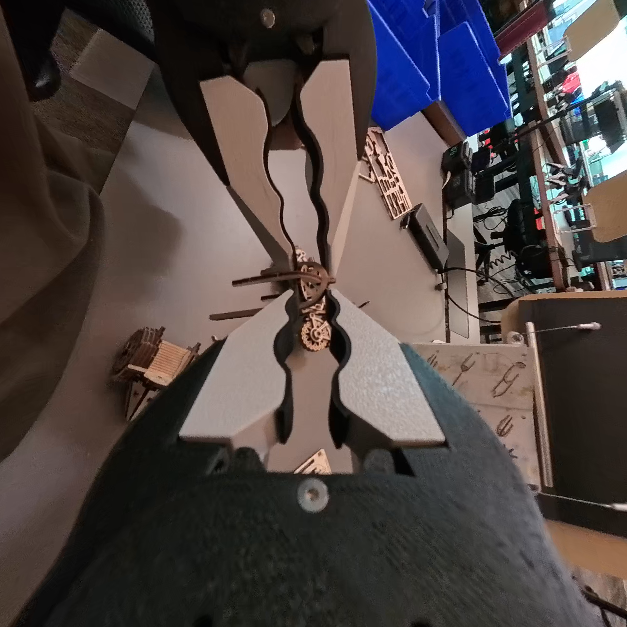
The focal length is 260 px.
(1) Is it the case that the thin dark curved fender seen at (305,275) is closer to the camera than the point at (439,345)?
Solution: yes
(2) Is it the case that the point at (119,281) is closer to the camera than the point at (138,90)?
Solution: yes
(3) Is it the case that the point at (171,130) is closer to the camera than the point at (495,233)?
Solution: yes
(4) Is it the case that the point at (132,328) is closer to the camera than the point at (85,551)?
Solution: no
